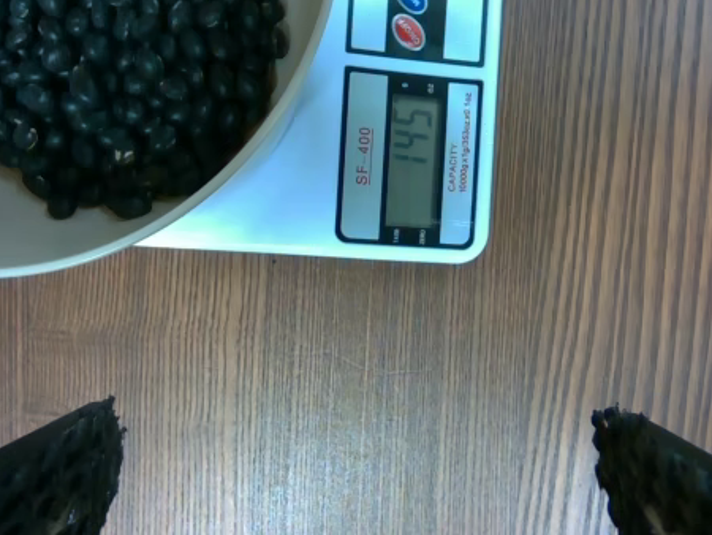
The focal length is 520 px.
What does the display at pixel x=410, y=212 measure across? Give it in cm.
1.9
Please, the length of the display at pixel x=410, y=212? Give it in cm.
5.1
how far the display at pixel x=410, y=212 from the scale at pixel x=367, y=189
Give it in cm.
1.9
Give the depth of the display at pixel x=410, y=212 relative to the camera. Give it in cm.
20.2
